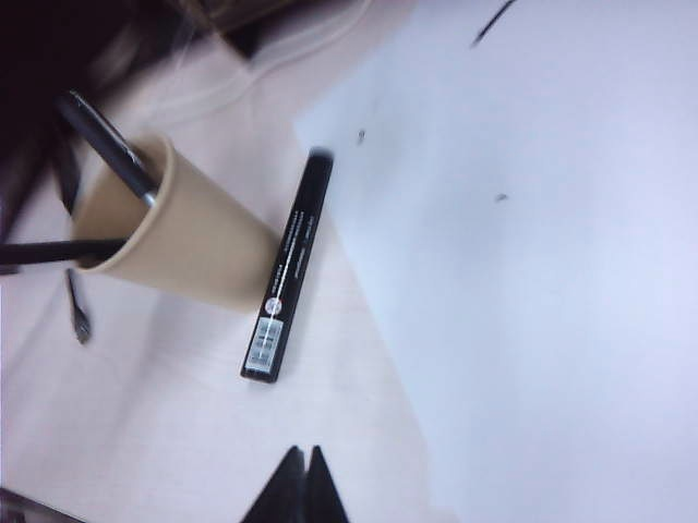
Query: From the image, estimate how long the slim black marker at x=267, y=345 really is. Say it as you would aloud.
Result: fourteen centimetres
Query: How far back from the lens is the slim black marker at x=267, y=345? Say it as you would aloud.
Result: twenty-five centimetres
